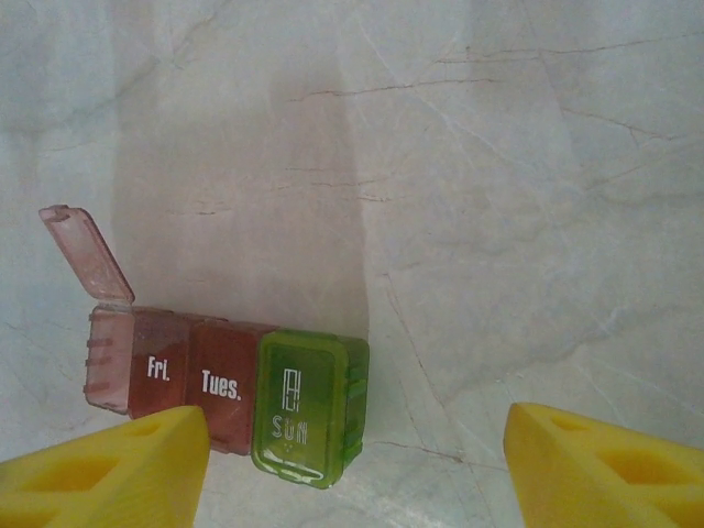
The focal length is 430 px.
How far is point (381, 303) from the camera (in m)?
0.137
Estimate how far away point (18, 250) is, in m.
0.234
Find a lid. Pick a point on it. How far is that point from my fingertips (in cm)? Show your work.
Where the fingertips would meet: at (353, 428), depth ≈ 9.3 cm
Lid: at (77, 235), depth ≈ 14.6 cm
Forward = object depth - fingertip depth = 14.6 - 9.3 = 5.3 cm
Right of the fingertips ≈ -9.3 cm
Down from the fingertips ≈ -4.5 cm
Straight-line distance = √(forward² + right² + down²) = √(5.3² + (-9.3)² + (-4.5)²) = 11.6 cm
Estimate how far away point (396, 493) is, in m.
0.131
